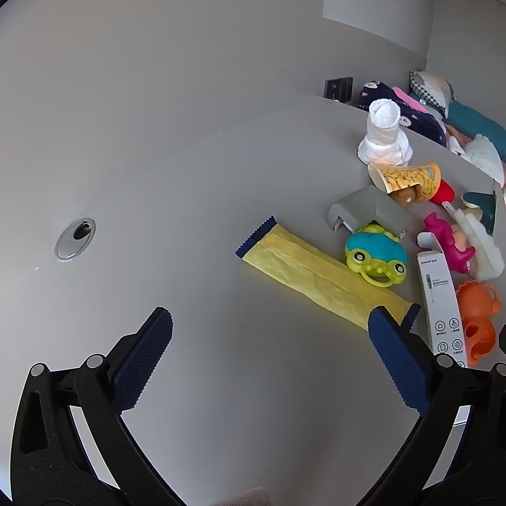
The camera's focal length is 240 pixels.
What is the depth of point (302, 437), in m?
0.116
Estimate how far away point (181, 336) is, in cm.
15.8
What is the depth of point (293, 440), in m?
0.115
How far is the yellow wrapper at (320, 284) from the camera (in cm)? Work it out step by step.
True span ~ 3.7 cm
Opposite edges: (311, 300), (335, 259)
Span in the image = sqrt((335 - 311)**2 + (300 - 259)**2) = 48 px
Depth = focal length * true span / span in the image = 240 * 3.7 / 48 = 18.5 cm
